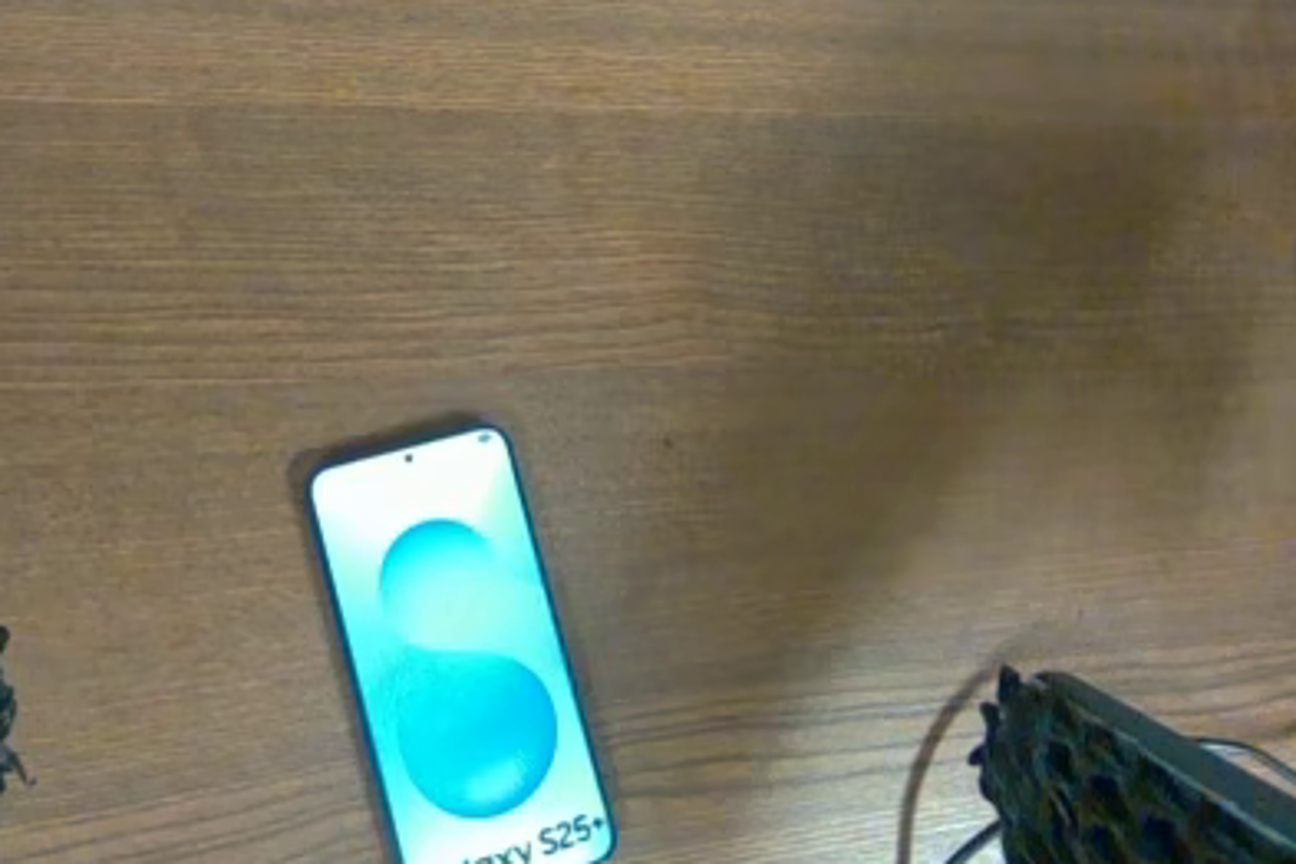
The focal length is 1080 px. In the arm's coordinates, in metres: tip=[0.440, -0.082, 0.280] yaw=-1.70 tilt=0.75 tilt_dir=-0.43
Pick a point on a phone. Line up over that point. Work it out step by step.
Phone: at (496, 806)
Where the gripper would land: (288, 639)
Gap right in the image ≈ 0.073 m
Gap up in the image ≈ -0.055 m
Image right, in the arm's axes = (cos(yaw), sin(yaw)) = (cos(-1.70), sin(-1.70)) = (-0.129, -0.992)
Image up, in the arm's axes = (-sin(yaw), cos(yaw)) = (0.992, -0.129)
Move = gap right × image right + gap up × image up = 0.073 × (-0.129, -0.992) + (-0.055) × (0.992, -0.129) = (-0.064, -0.065) m
New position = tip + move = (0.440, -0.082) + (-0.064, -0.065) = (0.376, -0.147) m
Length of the move = √((-0.064)² + (-0.065)²) = 0.091 m
Lined up before the move (within 0.02 m)? 0.091 ≥ 0.02, so no
